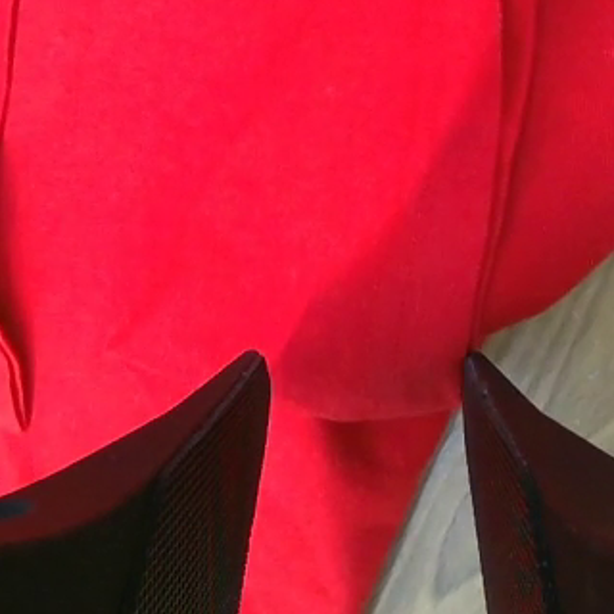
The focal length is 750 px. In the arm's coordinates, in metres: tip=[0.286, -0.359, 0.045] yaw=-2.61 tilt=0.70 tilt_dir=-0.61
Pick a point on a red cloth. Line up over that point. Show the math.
Red cloth: at (254, 94)
Spot straight below the gripper: (368, 361)
Offset right in the image ≈ -0.033 m
Offset up in the image ≈ 0.052 m
Image right, in the arm's axes = (cos(yaw), sin(yaw)) = (cos(-2.61), sin(-2.61)) = (-0.862, -0.507)
Image up, in the arm's axes = (-sin(yaw), cos(yaw)) = (0.507, -0.862)
Move = offset right × image right + offset up × image up = -0.033 × (-0.862, -0.507) + 0.052 × (0.507, -0.862) = (0.055, -0.028) m
Target = tip + move = (0.286, -0.359) + (0.055, -0.028) = (0.341, -0.387) m
Length of the move = √(0.055² + (-0.028)²) = 0.062 m
Lined up before moving (within 0.02 m)? 0.062 ≥ 0.02, so no
